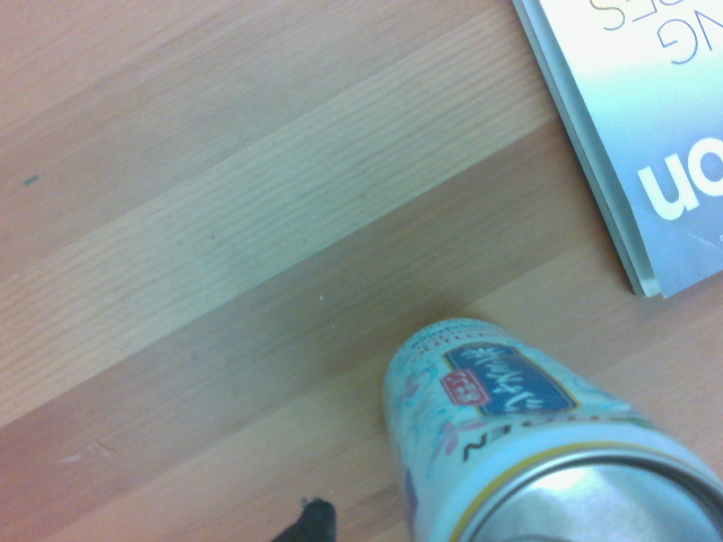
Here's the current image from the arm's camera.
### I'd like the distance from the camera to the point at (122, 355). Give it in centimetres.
24.3

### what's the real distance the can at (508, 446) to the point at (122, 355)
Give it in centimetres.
17.0

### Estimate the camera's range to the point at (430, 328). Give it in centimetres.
23.4

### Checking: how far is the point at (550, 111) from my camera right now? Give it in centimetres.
24.3

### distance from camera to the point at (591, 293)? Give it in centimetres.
24.7

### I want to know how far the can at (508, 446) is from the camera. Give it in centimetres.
11.2

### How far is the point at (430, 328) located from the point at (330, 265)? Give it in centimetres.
4.2

